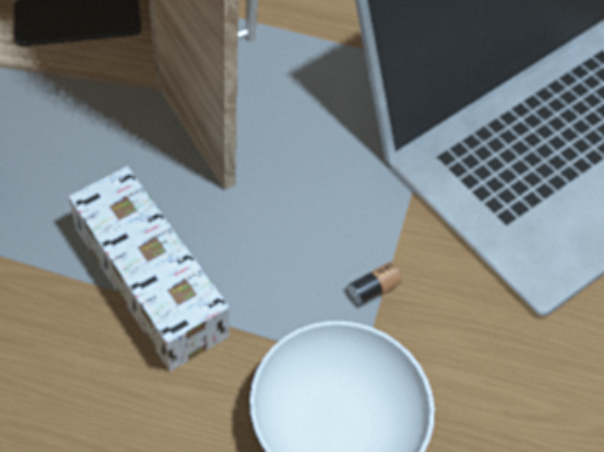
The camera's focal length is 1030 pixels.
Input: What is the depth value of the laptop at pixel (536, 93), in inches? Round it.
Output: 48
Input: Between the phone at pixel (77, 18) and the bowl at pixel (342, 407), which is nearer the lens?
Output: bowl
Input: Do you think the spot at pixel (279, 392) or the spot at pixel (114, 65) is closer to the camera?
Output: spot at pixel (279, 392)
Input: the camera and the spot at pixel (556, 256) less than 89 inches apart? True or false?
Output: True.
